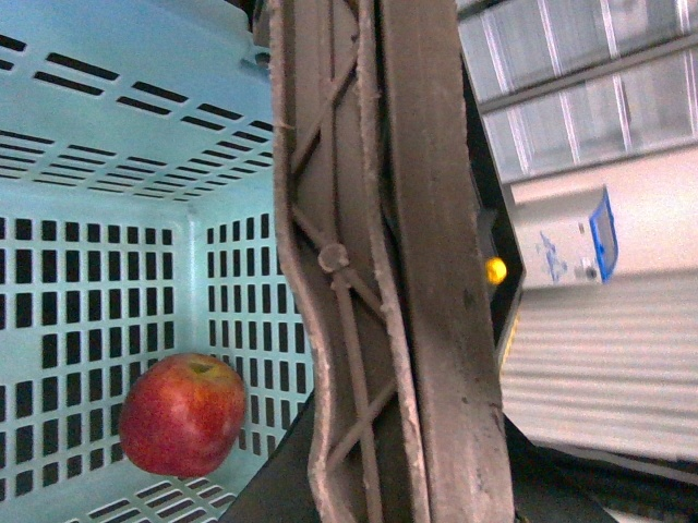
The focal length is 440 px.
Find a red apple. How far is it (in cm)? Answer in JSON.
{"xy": [182, 414], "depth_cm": 28.0}
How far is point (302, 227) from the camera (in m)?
0.072
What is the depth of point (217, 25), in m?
0.145
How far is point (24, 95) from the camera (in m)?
0.168
